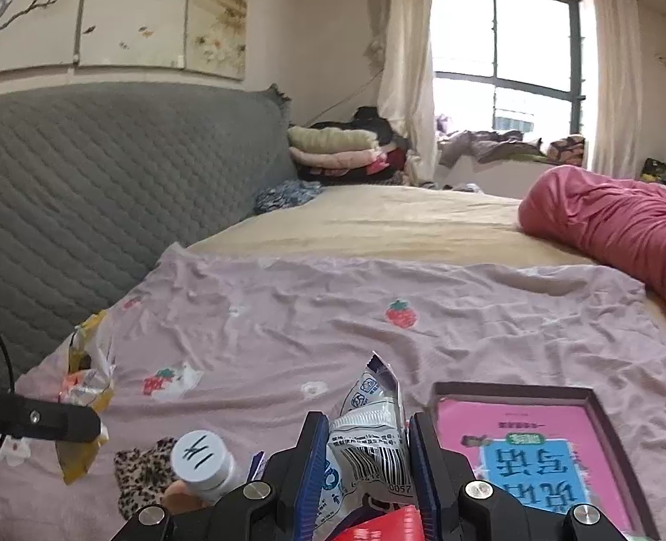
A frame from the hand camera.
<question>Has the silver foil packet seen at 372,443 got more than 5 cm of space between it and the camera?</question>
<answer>Yes</answer>
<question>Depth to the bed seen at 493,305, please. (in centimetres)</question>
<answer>Around 60.6 cm</answer>
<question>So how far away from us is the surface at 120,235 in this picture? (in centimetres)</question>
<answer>Around 81.7 cm</answer>
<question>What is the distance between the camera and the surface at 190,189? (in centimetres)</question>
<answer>Around 112.1 cm</answer>
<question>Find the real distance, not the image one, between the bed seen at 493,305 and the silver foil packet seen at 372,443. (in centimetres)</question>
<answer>Around 57.3 cm</answer>
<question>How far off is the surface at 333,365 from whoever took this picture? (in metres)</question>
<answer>Around 0.498 m</answer>
